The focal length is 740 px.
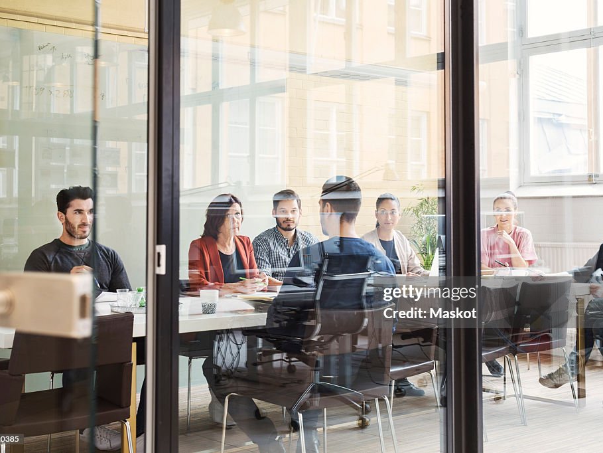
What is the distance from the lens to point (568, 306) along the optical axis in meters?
3.10

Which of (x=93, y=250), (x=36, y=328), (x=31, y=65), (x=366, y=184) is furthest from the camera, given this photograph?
(x=31, y=65)

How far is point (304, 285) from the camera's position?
2779mm

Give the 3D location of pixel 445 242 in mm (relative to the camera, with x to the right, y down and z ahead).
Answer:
(625, 68, 3216)

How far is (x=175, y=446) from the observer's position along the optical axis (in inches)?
98.2

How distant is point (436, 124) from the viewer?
3228 millimetres

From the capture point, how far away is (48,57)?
3.78 meters

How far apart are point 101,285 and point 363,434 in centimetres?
121

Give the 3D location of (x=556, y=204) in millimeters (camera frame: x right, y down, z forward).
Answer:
(1056, -92, 3066)

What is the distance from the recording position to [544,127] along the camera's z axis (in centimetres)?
313

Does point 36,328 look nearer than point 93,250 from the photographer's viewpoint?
Yes

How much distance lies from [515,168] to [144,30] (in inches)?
64.6

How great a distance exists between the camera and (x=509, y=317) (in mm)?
3169

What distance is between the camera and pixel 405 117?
3112 mm

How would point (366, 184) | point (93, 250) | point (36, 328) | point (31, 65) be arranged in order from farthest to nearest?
point (31, 65) > point (366, 184) > point (93, 250) > point (36, 328)

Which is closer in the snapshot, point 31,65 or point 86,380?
point 86,380

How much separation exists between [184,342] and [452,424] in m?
1.34

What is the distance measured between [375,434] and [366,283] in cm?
61

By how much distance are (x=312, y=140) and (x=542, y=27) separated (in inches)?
45.7

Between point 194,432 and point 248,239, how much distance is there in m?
0.69

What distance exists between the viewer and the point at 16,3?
459 cm

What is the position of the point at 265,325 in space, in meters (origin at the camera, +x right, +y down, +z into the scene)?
(-0.13, 0.36, 2.69)
